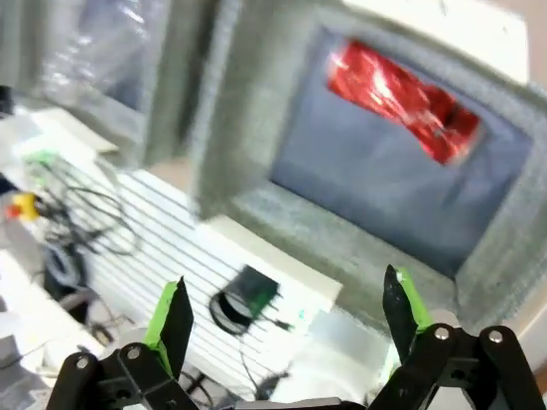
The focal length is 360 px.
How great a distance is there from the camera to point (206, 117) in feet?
0.90

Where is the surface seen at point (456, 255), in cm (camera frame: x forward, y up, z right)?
(31.4, -4.9, 17.4)

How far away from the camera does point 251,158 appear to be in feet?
1.18

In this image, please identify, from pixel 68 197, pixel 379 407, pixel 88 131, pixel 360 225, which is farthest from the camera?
pixel 68 197

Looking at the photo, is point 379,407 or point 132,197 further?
point 132,197

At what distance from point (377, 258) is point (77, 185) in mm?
656

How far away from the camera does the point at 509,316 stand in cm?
22.8

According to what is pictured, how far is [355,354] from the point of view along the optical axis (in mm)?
440

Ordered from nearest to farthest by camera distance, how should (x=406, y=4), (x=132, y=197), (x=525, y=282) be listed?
1. (x=406, y=4)
2. (x=525, y=282)
3. (x=132, y=197)

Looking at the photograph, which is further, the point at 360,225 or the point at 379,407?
the point at 360,225

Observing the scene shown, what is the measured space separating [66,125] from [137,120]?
0.299ft

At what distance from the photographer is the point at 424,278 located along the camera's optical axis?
327mm

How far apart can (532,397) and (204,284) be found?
640 mm

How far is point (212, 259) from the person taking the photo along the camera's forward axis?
639 mm

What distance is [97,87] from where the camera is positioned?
43.2cm

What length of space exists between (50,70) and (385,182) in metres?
0.48

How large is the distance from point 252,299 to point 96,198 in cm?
41.1

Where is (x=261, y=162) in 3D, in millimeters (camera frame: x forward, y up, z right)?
(363, 43, -12)

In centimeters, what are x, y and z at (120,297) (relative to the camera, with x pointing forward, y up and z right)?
(81.6, -22.8, -37.5)

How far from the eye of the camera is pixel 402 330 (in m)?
0.12

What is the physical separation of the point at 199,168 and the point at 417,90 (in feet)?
0.61

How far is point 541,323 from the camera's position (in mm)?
1070
